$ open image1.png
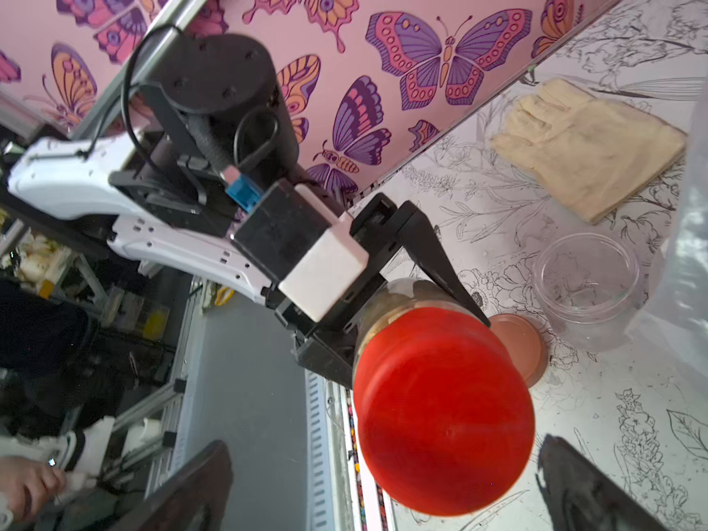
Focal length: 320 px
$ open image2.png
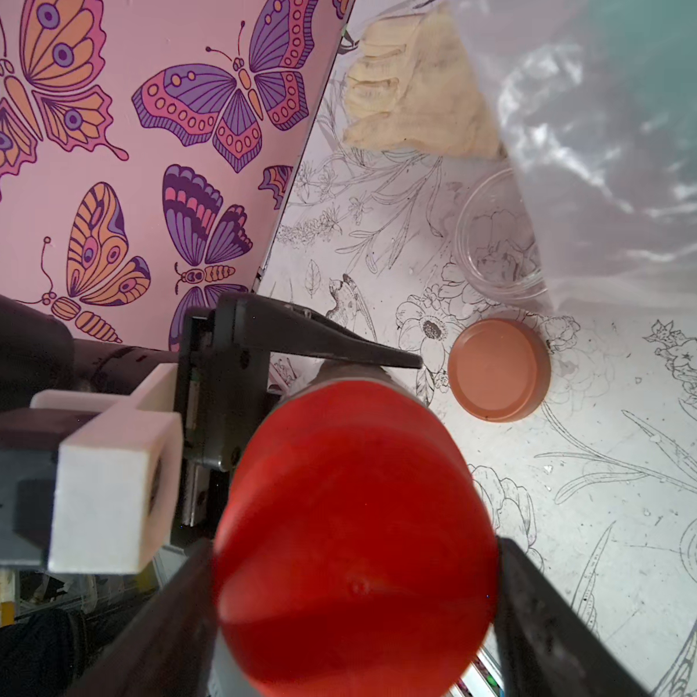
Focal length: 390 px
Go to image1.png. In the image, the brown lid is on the right.
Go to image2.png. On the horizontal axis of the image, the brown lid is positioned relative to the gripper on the right.
